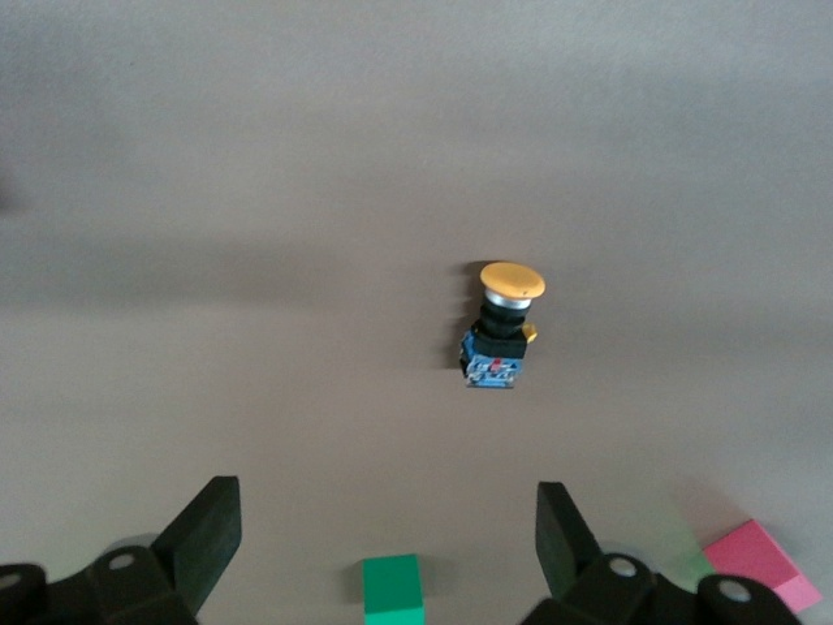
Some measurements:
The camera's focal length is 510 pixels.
How far is the green cube from where the fingertips are? -> 0.305 m.
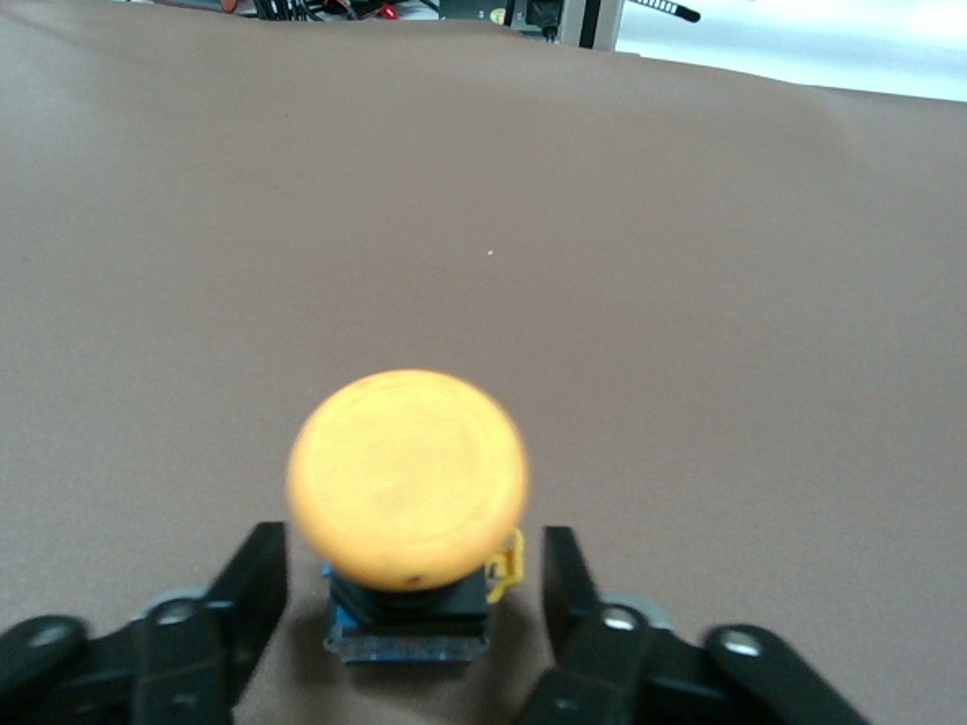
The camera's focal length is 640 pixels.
How far is the round button from where the fingertips are? -> 0.063 m.
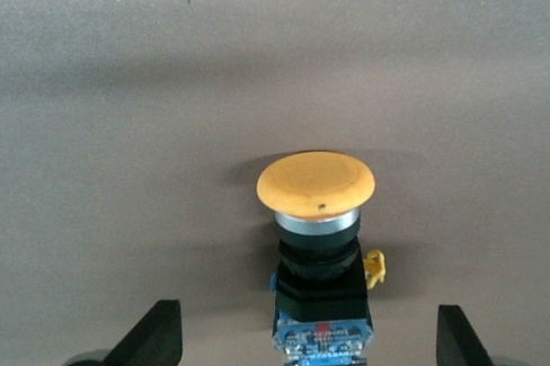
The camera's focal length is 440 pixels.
How far is the round button at (309, 186) from where the fingertips are? -> 0.063 m.
